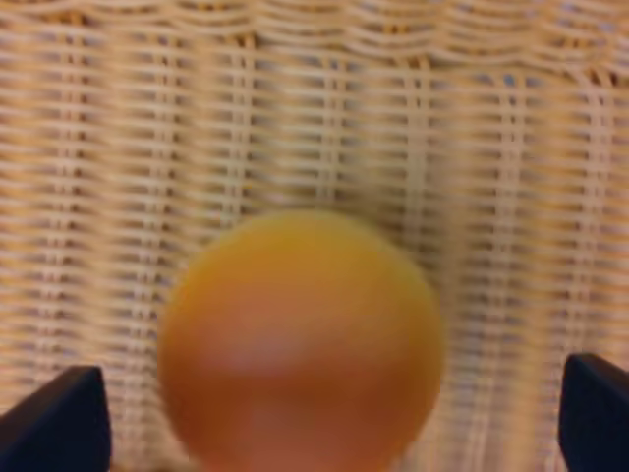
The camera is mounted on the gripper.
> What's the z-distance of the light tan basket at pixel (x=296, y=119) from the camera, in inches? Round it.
about 7 in
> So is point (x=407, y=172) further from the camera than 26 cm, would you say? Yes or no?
no
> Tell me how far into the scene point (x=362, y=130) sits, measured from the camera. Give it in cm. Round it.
about 17 cm
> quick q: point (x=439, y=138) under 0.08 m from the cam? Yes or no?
no
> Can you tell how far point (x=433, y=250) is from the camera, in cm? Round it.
about 18 cm
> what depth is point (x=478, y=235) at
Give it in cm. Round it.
about 18 cm
